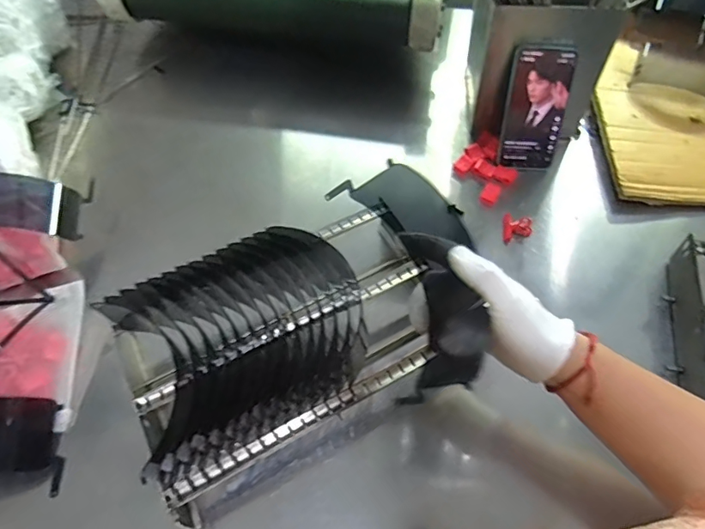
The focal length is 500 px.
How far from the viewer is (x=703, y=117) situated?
2.223 ft

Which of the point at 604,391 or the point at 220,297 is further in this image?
the point at 220,297

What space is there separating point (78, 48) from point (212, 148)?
343mm

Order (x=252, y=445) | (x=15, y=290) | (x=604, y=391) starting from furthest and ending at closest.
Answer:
(x=15, y=290)
(x=252, y=445)
(x=604, y=391)

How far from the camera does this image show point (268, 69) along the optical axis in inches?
29.50

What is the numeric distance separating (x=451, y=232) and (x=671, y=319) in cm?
28.1

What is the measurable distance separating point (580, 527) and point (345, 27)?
26.87 inches

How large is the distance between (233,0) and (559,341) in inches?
25.24

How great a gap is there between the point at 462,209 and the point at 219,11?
0.445 m

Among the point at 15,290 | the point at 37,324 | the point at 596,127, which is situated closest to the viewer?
the point at 37,324

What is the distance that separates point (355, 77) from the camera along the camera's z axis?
718 mm

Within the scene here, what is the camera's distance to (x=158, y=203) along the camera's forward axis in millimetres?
657

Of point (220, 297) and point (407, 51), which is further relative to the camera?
point (407, 51)

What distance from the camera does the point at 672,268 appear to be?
22.05 inches

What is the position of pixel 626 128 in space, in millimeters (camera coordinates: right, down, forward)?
(388, -193, 661)

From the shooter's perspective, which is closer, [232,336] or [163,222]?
[232,336]

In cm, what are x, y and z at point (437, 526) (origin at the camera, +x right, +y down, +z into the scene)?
(15.7, 46.9, 89.8)

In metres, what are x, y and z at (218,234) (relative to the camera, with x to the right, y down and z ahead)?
(-0.169, -0.041, 0.673)

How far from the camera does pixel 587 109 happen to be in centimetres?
70.2

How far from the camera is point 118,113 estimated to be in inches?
29.62

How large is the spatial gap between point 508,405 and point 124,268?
50.2 cm

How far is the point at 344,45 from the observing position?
0.694 m

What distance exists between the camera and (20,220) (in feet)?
2.167
